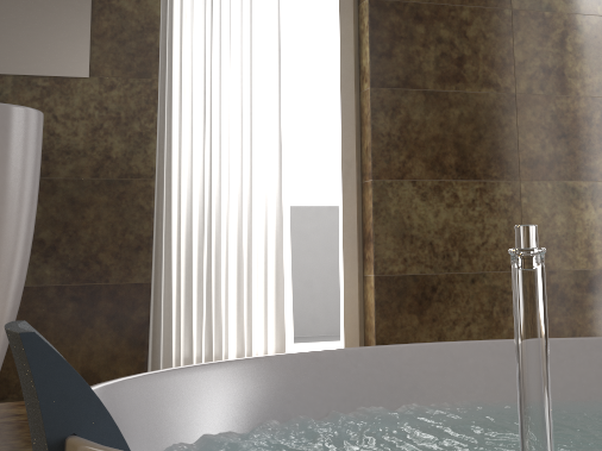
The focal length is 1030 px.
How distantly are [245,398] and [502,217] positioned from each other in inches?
83.3

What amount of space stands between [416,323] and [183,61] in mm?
1311

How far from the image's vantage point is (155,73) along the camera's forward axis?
12.2 feet

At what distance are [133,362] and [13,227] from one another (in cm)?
71

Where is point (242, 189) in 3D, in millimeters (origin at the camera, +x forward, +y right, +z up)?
(3748, -209, 132)

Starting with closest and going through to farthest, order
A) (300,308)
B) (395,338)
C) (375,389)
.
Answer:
(375,389), (395,338), (300,308)

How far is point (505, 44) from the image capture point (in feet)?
13.5

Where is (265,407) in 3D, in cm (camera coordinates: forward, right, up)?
(223, -7, -37)

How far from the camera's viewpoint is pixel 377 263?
155 inches

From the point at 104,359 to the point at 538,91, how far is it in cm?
197

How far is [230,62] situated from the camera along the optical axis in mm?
3770

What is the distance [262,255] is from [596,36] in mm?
1730

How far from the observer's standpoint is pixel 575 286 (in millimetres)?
4160

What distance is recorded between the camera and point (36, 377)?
1.29 m

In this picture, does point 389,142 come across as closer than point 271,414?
No

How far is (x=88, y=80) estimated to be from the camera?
3.65 m

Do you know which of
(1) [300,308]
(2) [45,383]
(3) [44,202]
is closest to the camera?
(2) [45,383]

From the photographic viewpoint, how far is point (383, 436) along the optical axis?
201cm

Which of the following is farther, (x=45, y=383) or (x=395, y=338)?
(x=395, y=338)

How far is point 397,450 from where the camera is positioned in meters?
1.86

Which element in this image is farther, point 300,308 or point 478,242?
point 300,308

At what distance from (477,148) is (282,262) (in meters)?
0.93

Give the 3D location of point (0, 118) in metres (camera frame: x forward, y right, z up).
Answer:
(3.16, -0.90, 0.33)
